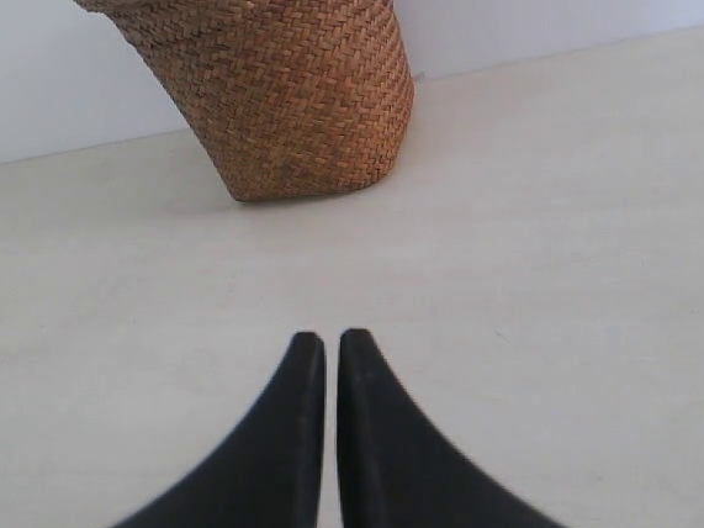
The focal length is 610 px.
fingertip-to-basket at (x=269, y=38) distance (m): 0.352
